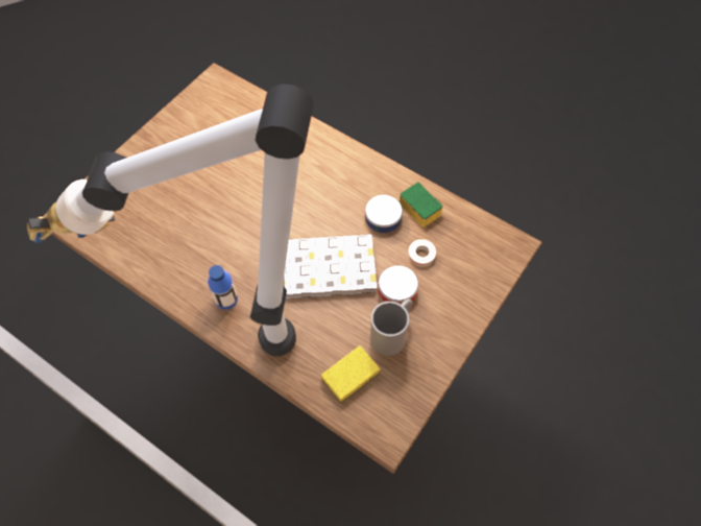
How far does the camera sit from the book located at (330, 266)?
1.41 m

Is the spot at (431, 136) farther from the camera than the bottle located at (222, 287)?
yep

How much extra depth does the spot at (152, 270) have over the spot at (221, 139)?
0.65 m

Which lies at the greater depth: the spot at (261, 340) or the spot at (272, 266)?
the spot at (261, 340)

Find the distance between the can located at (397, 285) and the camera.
1.37 m

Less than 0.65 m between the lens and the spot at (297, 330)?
nope

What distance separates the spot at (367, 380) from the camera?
1.29 m

